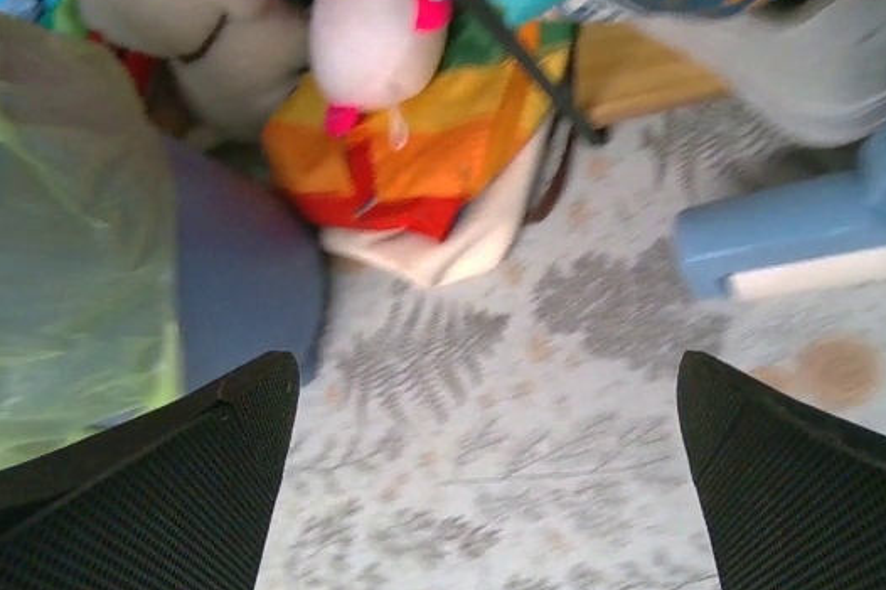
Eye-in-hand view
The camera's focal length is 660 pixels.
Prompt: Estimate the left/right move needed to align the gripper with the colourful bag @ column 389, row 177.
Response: 7.0 centimetres left

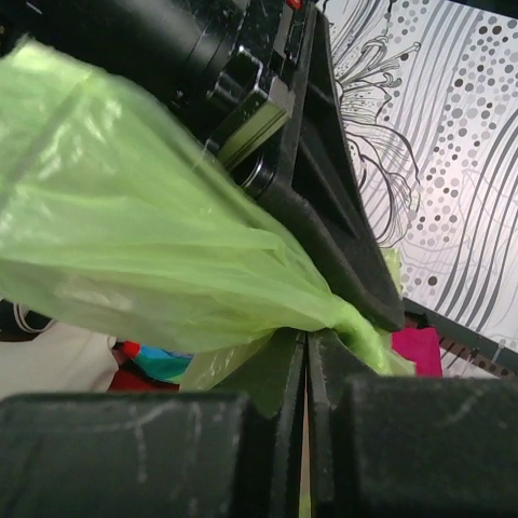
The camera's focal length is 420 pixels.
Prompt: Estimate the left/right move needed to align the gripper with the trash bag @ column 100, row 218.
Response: 4.3 centimetres left

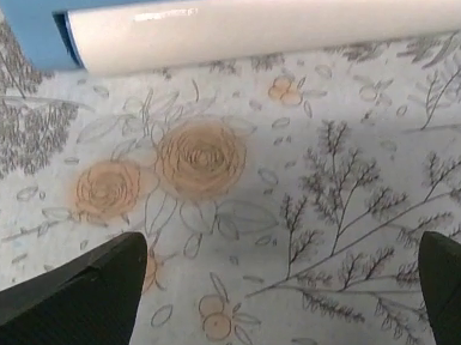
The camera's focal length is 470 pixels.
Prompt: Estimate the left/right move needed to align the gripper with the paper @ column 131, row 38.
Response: 6.2 centimetres left

